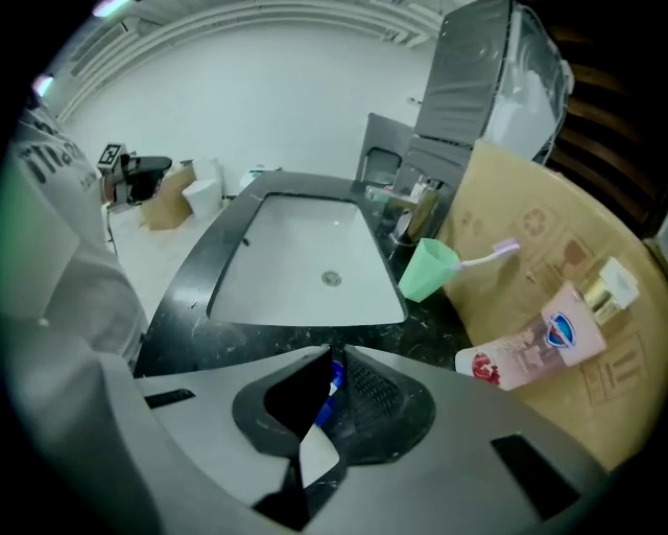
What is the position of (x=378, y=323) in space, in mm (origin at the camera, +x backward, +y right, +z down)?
(-223, 62, 84)

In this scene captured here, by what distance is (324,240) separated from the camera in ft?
1.160

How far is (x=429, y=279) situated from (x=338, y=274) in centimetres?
15.2

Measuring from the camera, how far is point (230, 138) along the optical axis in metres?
1.523

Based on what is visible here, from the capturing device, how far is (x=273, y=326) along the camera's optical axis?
187mm

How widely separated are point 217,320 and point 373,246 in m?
0.340

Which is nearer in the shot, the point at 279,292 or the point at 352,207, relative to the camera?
the point at 279,292

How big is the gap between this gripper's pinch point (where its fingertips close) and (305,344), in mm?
88

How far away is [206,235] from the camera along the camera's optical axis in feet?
0.923

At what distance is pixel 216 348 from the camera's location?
151mm

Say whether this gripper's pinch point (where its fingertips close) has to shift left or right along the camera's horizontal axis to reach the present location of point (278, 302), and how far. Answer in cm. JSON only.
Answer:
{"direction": "left", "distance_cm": 7.9}

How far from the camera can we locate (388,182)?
6.819 ft

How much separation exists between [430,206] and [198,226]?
242.4cm

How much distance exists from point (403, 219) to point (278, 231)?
0.964ft

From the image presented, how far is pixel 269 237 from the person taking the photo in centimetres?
32.4

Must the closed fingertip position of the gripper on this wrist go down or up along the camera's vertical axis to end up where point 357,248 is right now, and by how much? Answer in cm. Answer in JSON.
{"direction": "up", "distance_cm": 9.6}

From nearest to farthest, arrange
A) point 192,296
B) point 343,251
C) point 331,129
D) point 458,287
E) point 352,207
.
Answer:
1. point 192,296
2. point 458,287
3. point 343,251
4. point 352,207
5. point 331,129

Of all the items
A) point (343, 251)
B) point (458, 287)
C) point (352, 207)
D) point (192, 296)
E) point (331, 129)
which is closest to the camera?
point (192, 296)

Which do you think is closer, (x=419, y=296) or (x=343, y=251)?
(x=419, y=296)

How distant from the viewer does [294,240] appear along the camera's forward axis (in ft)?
1.097

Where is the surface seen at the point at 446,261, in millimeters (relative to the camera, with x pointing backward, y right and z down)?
(-215, 169, -8)

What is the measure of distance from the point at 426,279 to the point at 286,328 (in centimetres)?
20.9

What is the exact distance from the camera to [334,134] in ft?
5.654

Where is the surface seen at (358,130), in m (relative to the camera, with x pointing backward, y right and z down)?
(-1.695, 0.292, -1.821)

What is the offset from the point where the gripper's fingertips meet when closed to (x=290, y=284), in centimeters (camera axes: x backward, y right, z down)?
(-14.3, -6.7, -2.4)

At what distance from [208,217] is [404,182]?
237.1 cm

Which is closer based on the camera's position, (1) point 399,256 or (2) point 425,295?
(2) point 425,295
